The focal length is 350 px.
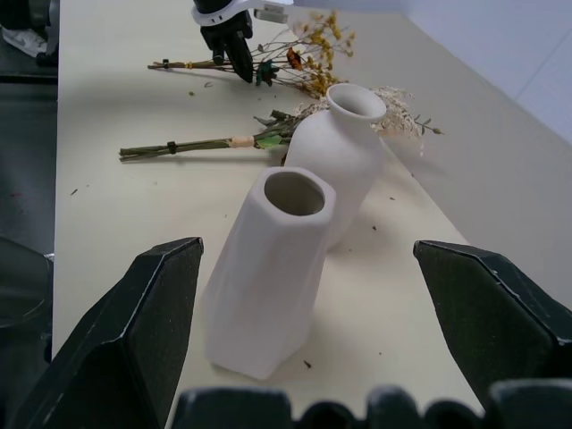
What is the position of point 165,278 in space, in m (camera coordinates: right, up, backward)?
(-0.024, -0.014, -0.073)

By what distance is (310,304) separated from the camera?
0.211m

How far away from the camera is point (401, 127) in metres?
0.360

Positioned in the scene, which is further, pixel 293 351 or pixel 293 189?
pixel 293 351

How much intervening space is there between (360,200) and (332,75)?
1.255 feet

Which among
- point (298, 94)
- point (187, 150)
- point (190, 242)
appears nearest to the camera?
point (190, 242)

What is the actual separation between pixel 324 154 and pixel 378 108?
53 mm

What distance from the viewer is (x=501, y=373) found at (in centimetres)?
6.9

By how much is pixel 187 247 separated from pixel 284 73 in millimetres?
531

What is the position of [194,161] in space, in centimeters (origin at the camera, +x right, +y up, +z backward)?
(-9.4, 5.5, -37.9)

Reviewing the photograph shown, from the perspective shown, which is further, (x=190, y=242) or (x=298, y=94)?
(x=298, y=94)

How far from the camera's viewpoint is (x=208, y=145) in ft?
1.221

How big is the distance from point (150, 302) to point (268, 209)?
0.310 ft

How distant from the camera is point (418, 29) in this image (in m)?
0.873

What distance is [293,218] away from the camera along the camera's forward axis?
155mm

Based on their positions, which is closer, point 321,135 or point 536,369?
point 536,369

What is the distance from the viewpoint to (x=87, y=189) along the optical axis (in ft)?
1.049

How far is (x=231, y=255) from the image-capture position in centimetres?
18.7

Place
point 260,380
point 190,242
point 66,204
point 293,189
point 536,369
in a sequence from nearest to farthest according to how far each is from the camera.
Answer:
1. point 536,369
2. point 190,242
3. point 293,189
4. point 260,380
5. point 66,204

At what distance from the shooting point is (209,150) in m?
0.397

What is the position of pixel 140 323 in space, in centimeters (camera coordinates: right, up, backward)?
(-2.5, -2.0, -6.2)

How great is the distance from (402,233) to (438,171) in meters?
0.158

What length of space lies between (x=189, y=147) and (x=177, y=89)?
0.466 feet
